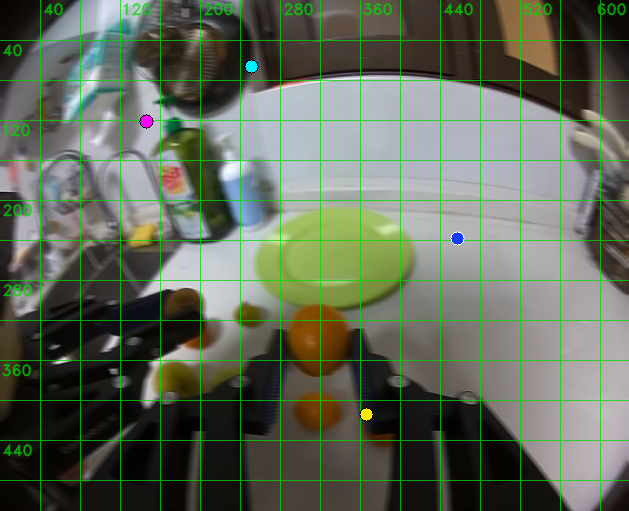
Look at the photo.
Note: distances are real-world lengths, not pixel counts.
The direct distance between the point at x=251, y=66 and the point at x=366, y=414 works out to 498 millimeters.
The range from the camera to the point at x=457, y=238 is 349 millimeters.
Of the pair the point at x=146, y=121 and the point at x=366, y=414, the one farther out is the point at x=146, y=121.
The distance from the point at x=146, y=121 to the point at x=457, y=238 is 699 millimeters.
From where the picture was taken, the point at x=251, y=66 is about 310 millimeters away.
